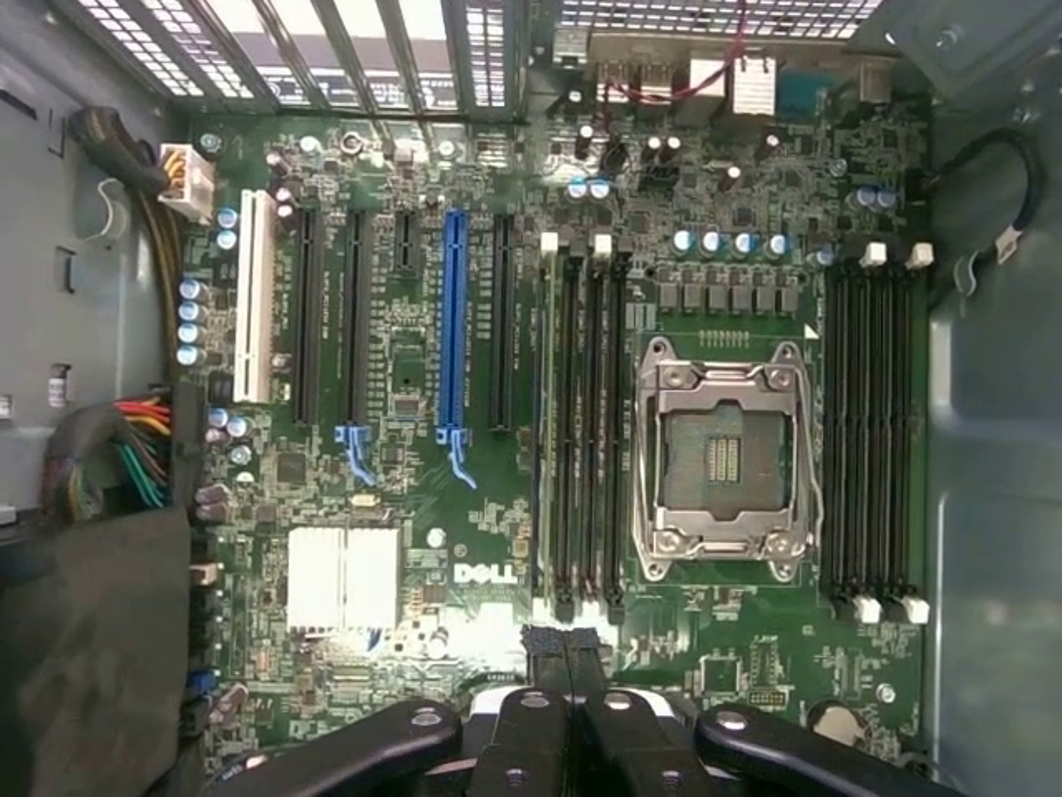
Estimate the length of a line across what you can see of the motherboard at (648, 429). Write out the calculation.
True span ≈ 30.5 cm
Endpoints: (210, 431), (923, 429)
Apparent span = √((923 − 210)² + (431 − 429)²) = 713 px
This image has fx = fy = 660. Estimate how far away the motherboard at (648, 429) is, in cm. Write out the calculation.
Depth = focal length × true span / apparent span = 660 × 30.5 / 713 = 28.2 cm
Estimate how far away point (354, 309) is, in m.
0.272
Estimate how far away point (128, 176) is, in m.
0.222
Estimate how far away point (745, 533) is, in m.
0.277
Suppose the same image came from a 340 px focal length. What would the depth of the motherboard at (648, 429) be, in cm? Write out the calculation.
Depth = focal length × true span / apparent span = 340 × 30.5 / 713 = 14.5 cm
